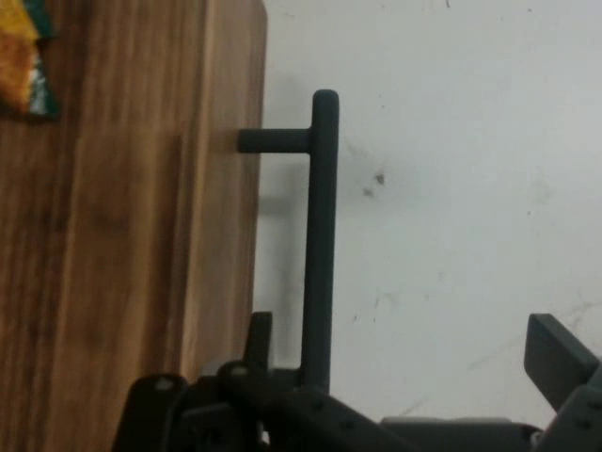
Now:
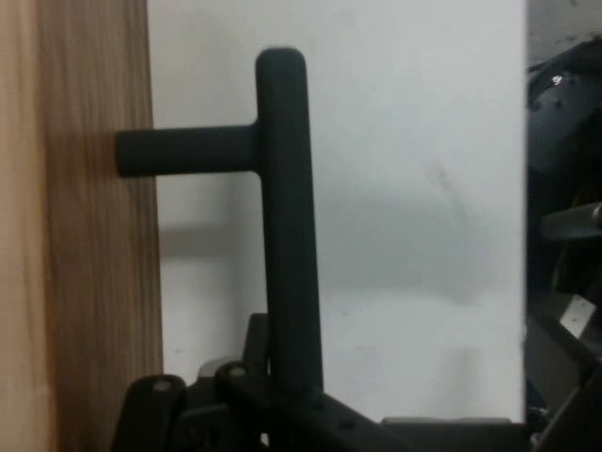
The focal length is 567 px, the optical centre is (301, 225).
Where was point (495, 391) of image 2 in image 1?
out of view
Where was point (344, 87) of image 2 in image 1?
out of view
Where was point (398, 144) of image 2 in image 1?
out of view
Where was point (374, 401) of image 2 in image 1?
out of view
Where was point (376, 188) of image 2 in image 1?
out of view
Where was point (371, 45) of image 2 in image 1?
out of view
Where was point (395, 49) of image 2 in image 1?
out of view
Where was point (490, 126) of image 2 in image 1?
out of view
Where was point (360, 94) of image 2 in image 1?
out of view
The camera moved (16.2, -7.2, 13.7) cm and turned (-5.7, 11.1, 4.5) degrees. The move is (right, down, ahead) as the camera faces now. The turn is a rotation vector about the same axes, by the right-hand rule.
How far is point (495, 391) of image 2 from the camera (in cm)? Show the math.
Same point in image 1: out of view, so can't triangulate
Estimated depth ~ 31.4 cm
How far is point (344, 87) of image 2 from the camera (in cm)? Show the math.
Same point in image 1: out of view, so can't triangulate
Estimated depth ~ 28.8 cm
